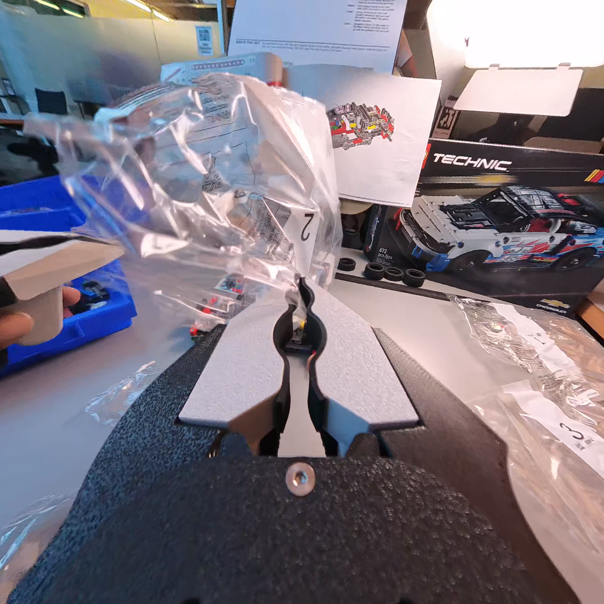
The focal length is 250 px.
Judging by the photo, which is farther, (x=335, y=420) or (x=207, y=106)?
(x=207, y=106)

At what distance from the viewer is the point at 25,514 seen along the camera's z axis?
19.9cm

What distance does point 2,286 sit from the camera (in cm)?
12.2

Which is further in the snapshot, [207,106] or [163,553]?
[207,106]

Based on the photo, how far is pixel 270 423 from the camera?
0.072 metres

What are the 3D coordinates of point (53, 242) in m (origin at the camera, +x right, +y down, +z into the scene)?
(-0.151, -0.036, 0.154)

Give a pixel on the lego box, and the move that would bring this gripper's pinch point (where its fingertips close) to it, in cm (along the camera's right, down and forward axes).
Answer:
(506,212), offset (35.9, -14.3, 29.2)

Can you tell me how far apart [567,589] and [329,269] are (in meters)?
0.149

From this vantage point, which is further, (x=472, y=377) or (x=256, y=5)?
(x=256, y=5)

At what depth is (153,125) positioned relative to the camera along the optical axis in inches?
5.14

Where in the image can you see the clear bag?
(202, 170)

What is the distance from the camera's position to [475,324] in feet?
1.398

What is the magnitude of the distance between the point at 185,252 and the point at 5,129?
14.984 feet

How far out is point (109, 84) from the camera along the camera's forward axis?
12.371 ft

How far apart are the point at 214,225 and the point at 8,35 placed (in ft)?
22.413

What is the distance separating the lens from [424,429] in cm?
6.2

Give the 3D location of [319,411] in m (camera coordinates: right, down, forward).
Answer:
(0.005, 0.033, 0.075)

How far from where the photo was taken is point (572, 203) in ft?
1.319

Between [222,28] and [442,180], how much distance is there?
4.221 m
